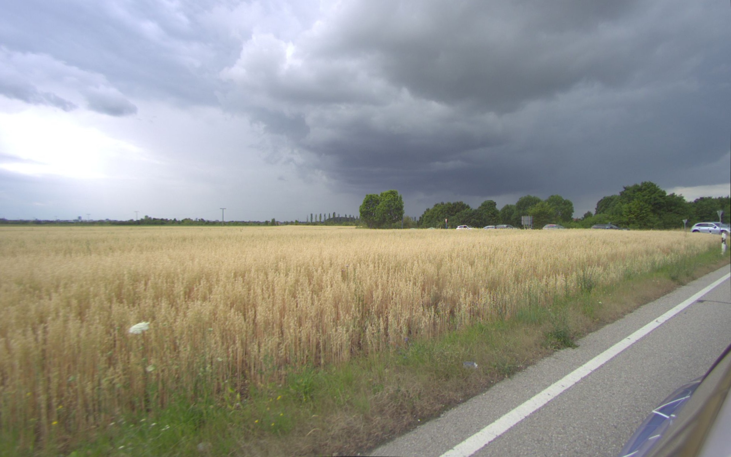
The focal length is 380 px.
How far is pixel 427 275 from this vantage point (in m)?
6.40

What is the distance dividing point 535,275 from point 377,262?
3.17 metres

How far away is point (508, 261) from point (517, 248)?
1.65 meters

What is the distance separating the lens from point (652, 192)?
7348cm

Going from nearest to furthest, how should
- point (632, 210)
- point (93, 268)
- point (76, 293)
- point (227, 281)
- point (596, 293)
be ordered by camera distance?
point (76, 293)
point (93, 268)
point (227, 281)
point (596, 293)
point (632, 210)

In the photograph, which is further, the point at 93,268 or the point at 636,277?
the point at 636,277

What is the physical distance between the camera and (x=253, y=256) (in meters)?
6.09

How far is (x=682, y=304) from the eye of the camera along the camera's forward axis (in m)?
6.75

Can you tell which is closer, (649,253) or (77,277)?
(77,277)

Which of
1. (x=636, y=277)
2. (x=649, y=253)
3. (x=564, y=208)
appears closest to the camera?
(x=636, y=277)

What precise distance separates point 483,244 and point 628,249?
20.2ft

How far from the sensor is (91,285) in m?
3.93

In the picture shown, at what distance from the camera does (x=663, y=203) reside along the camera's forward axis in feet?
240

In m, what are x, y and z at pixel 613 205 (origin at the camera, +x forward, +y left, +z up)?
(76.82, -51.39, 3.56)

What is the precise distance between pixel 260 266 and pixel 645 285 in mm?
8049

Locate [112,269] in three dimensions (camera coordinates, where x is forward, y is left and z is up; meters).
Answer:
(4.46, 2.93, -0.52)

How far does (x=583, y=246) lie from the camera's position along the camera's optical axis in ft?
36.2

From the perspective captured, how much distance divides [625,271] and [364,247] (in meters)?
6.67

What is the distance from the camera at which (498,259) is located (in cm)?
801

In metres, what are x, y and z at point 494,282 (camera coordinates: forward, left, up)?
(6.92, -2.45, -1.02)

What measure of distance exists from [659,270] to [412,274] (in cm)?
797

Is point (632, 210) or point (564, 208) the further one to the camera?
point (564, 208)

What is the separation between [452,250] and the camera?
781 centimetres
